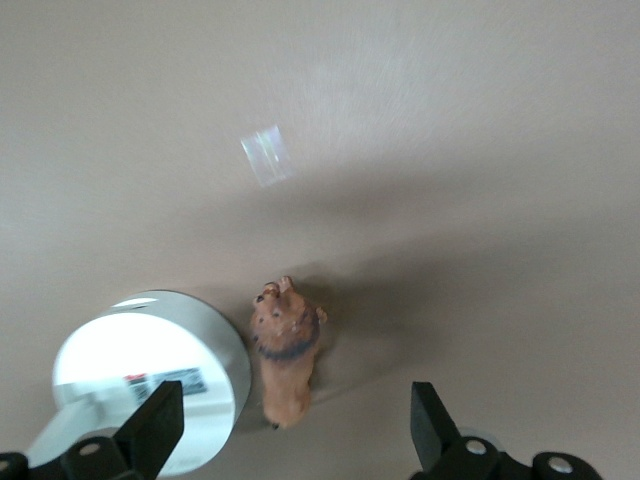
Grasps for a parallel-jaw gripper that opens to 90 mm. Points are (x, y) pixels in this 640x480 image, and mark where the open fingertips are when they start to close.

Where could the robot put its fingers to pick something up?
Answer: [[248, 348], [338, 353]]

